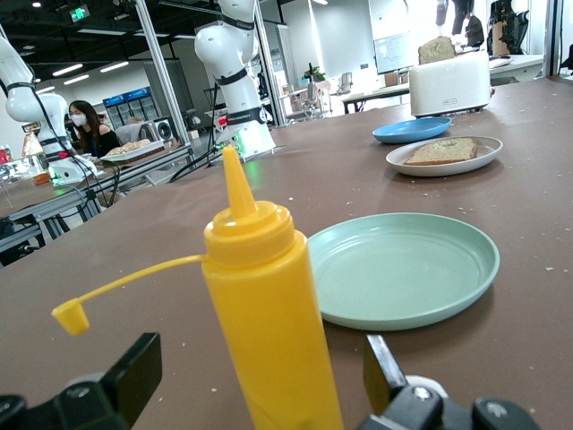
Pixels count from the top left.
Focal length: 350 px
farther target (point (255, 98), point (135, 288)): Point (255, 98).
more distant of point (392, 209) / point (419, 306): Point (392, 209).
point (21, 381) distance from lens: 32.0 centimetres.
